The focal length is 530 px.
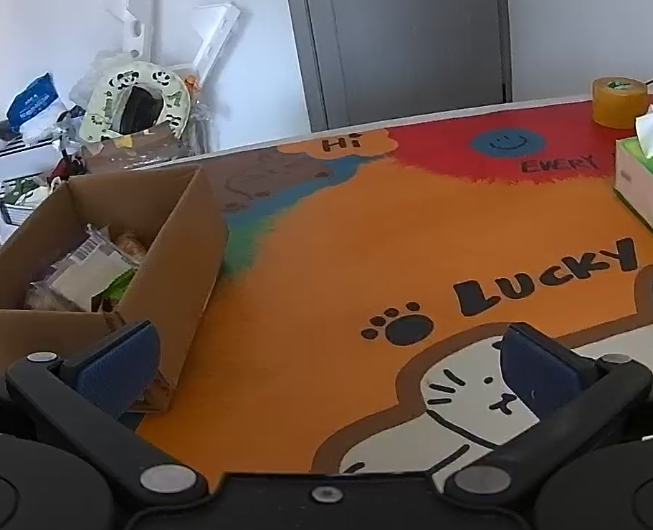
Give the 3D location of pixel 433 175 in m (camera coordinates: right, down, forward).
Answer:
(0.118, -0.098, 0.577)

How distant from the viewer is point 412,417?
1.060 feet

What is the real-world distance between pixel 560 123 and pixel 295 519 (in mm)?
692

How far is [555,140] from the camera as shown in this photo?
60.0 centimetres

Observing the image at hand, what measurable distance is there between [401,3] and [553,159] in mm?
1552

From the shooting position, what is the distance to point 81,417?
0.071 m

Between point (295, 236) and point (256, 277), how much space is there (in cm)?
6.9

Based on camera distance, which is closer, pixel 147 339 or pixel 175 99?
pixel 147 339

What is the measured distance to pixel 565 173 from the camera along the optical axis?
1.739 ft

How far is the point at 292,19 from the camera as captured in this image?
1.853m

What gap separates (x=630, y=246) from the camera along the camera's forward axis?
0.413 m

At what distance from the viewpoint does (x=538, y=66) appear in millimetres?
1700

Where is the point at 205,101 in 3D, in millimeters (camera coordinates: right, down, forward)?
(-482, -641, 2013)

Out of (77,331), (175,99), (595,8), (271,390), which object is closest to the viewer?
(77,331)

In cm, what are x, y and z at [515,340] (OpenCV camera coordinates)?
(4.5, 1.9, 12.2)

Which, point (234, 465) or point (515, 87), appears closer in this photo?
point (234, 465)

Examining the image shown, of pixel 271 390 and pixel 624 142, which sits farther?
pixel 624 142

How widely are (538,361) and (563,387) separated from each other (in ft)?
0.040

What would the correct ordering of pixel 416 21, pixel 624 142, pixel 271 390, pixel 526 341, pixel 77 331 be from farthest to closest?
1. pixel 416 21
2. pixel 624 142
3. pixel 271 390
4. pixel 77 331
5. pixel 526 341

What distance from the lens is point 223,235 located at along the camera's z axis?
47.1 cm

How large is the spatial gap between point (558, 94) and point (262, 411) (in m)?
1.620

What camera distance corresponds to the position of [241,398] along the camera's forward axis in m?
0.356

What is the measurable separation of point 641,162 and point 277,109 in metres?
1.793
